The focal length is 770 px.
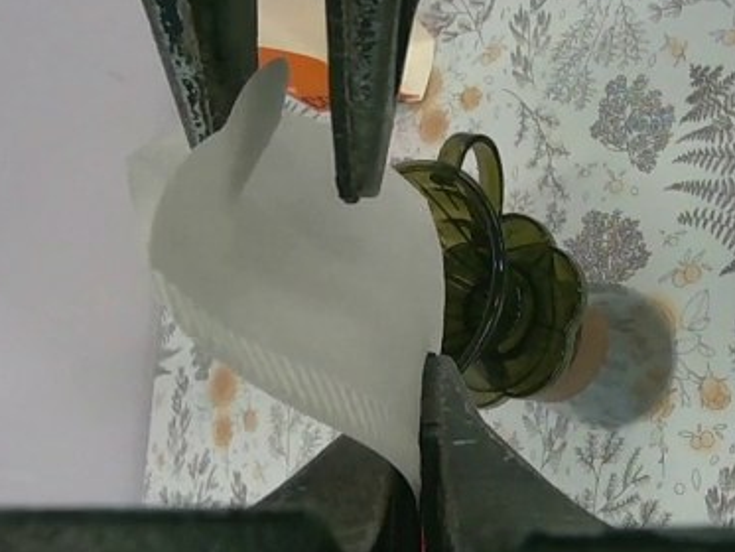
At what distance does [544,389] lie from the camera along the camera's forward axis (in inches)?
13.72

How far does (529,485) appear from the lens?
85 millimetres

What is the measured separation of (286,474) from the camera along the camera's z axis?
0.645 m

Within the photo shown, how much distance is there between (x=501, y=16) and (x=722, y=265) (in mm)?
275

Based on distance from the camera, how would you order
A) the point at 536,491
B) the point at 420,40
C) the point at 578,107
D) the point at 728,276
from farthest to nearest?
the point at 420,40, the point at 578,107, the point at 728,276, the point at 536,491

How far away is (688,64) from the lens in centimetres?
47.9

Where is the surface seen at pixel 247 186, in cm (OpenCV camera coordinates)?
(-1.7, -1.3, 11.2)

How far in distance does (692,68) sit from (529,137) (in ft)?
0.402

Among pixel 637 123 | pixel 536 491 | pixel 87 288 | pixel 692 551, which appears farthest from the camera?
pixel 87 288

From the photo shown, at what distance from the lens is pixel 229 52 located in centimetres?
10.3

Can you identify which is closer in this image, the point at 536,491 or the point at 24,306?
the point at 536,491

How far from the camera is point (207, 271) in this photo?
0.101m

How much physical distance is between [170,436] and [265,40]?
0.392m

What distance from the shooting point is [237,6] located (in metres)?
0.104

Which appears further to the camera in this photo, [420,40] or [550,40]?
[420,40]

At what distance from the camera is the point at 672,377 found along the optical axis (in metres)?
0.441

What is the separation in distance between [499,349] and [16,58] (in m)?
0.629

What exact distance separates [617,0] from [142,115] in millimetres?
535

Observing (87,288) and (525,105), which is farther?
(87,288)

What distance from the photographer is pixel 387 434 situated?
100mm

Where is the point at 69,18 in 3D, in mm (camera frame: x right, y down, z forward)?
(-304, -265, 817)

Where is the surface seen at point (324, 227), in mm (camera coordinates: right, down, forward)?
(-7, -8, 122)

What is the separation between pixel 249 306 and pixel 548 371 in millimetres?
265
